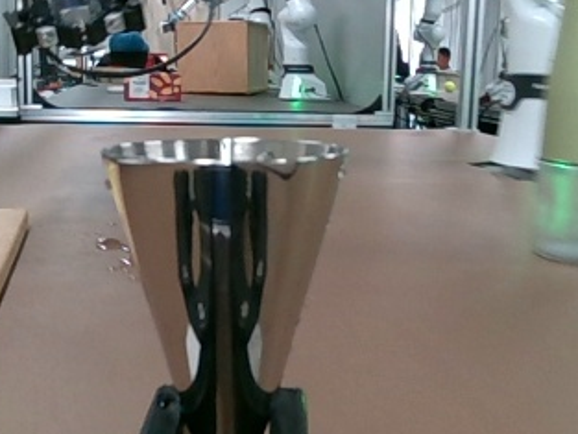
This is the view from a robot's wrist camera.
I'd like the distance from the camera to the shiny metal hourglass-shaped measuring cup at (224, 261).
Answer:
12.4 cm
Which one's nearer, the point at (285, 26) or the point at (342, 215)?
Answer:
the point at (342, 215)
Quick one: the point at (252, 85) nearer the lens than the point at (442, 154)? (Y/N)
Answer:
N
the point at (517, 274) vs the point at (401, 174), which is further away
Answer:
the point at (401, 174)
